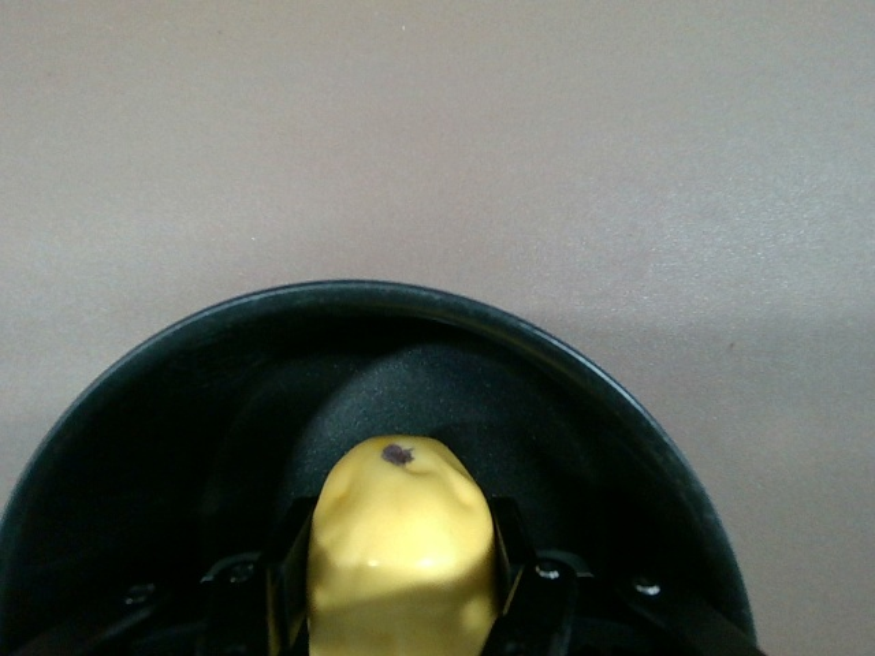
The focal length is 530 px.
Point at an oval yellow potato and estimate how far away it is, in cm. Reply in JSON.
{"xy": [402, 536], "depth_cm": 11.5}
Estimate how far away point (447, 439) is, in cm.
19.2
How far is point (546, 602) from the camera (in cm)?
10.2
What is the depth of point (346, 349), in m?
0.191
